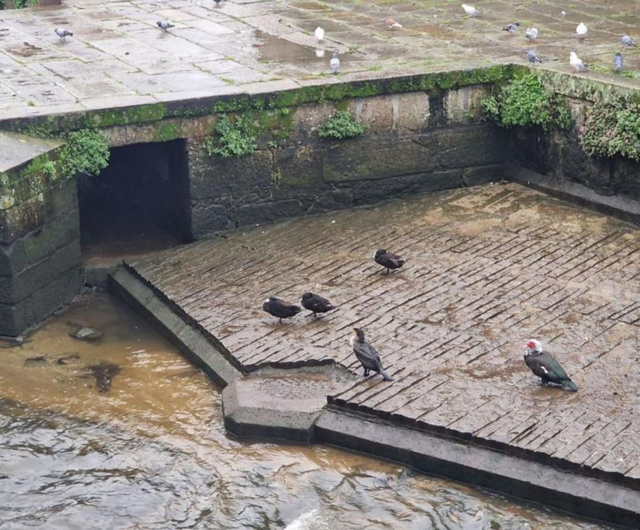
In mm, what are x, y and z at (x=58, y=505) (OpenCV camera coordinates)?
(-1753, 1616, 7539)

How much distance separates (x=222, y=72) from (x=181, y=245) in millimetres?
1982

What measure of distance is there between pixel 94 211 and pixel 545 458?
6.82 m

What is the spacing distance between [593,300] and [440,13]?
261 inches

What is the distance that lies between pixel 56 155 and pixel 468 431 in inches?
187

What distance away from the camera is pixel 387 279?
1012 centimetres

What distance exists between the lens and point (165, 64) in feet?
40.4

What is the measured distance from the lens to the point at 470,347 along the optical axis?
8.89 meters

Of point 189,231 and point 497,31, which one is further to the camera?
point 497,31

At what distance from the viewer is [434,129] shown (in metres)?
11.9

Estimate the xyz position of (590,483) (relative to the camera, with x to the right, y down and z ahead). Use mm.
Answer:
(1735, 1405, 7211)

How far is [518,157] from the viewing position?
12297 mm

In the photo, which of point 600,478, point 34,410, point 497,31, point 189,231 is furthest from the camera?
point 497,31

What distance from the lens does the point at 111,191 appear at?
12891 millimetres

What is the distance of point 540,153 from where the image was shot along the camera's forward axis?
39.4 ft

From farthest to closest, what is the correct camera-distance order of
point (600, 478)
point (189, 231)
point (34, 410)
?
point (189, 231) > point (34, 410) > point (600, 478)

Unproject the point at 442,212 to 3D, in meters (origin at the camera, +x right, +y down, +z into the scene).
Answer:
(1.26, -0.54, 11.57)

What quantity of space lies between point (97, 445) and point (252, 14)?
8.23 meters

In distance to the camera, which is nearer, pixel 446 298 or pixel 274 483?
pixel 274 483

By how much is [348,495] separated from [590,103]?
5498 mm

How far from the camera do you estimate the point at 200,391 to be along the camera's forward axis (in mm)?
9117

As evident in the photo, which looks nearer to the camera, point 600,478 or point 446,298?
point 600,478

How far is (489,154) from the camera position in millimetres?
12289
